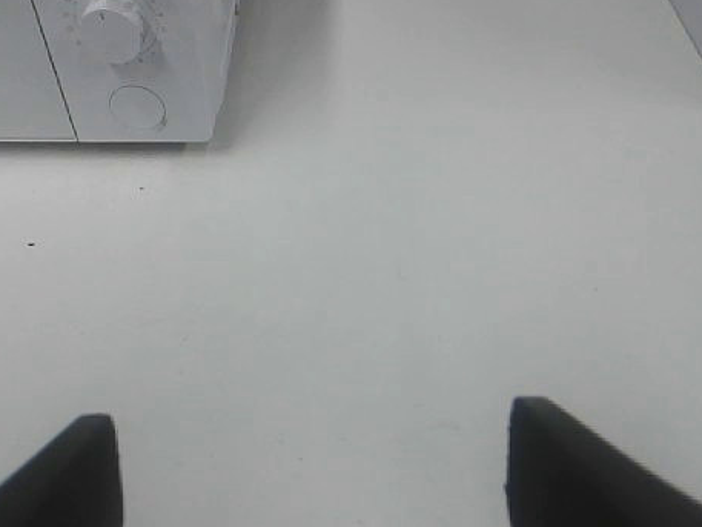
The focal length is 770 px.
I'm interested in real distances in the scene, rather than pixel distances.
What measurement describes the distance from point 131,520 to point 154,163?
25.0 cm

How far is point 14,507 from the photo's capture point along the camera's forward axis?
0.086 meters

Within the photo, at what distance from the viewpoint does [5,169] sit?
20.25 inches

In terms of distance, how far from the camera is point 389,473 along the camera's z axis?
0.381 m

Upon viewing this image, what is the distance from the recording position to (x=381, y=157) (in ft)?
1.745

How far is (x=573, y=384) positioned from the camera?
0.417m

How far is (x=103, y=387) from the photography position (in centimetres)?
41.0

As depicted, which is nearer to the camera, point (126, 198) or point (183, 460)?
point (183, 460)

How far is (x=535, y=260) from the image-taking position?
0.473m

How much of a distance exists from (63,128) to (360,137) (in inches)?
7.92

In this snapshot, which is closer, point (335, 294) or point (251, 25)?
point (335, 294)

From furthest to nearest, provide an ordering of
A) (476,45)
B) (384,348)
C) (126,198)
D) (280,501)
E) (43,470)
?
(476,45) → (126,198) → (384,348) → (280,501) → (43,470)

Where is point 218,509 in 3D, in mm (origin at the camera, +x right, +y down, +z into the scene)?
(-64, 118, 368)

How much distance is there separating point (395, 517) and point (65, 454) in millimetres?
290

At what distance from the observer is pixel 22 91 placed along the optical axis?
473 millimetres

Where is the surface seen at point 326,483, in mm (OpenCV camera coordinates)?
(-12, 107, 377)

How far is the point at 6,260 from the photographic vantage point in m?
0.463

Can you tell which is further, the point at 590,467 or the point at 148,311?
the point at 148,311

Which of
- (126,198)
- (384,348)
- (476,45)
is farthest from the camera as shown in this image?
(476,45)

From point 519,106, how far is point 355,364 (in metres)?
0.258

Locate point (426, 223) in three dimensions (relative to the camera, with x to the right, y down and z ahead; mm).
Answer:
(48, -25, 491)

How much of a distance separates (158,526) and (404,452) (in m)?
0.124

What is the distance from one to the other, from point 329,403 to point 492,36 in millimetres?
367
